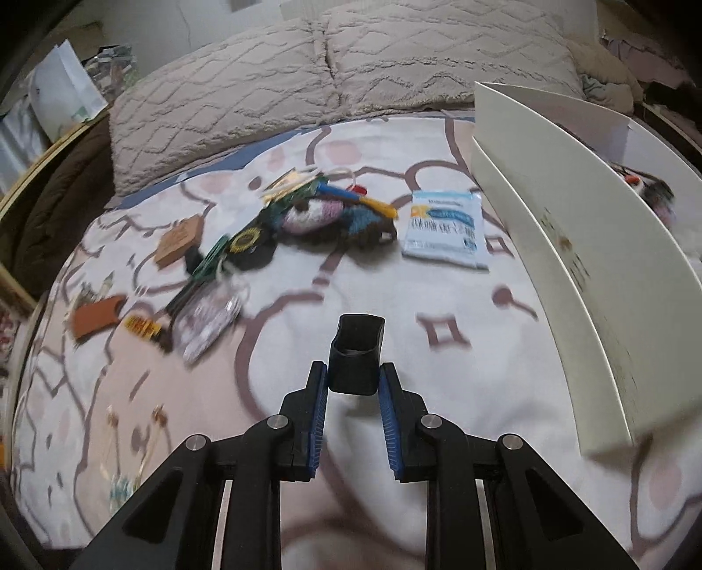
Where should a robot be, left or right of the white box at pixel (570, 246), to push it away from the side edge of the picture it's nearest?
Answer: Right.
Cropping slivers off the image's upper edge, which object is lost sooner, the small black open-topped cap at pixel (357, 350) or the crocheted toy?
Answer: The crocheted toy.
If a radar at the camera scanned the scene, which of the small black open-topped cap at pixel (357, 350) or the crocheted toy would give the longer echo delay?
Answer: The crocheted toy.
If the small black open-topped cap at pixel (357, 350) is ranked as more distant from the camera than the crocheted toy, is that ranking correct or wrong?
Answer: Wrong.
